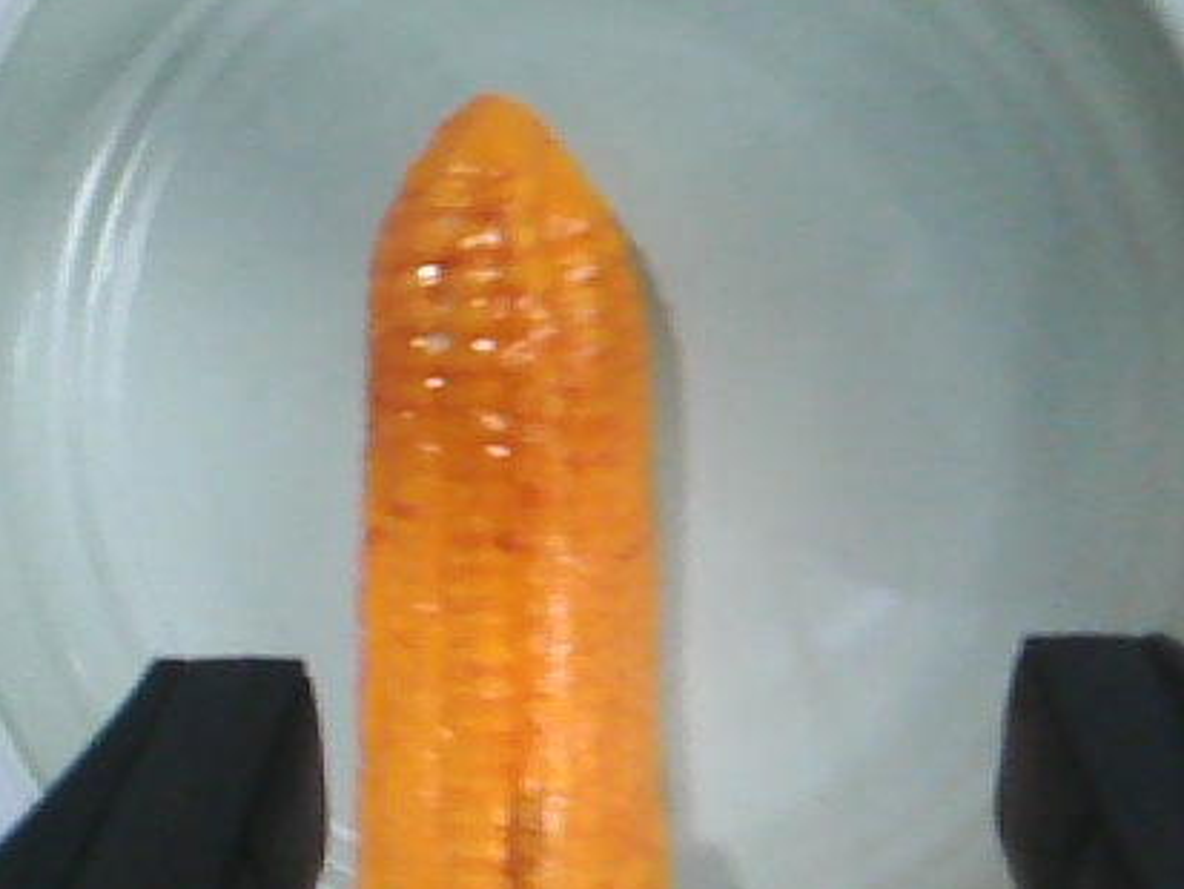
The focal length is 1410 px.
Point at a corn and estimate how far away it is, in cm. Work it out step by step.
Position in the image: (511, 718)
Endpoints: (362, 589), (657, 589)
Size in the image = 657 - 362 = 295 px
Physical size: about 3.9 cm
Distance from the camera = focal length * physical size / size in the image = 1410 * 3.9 / 295 = 18.6 cm
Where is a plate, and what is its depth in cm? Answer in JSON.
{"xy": [1007, 285], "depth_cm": 19.1}
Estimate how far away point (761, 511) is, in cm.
20.5
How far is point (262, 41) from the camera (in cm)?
21.2
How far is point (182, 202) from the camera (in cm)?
22.0
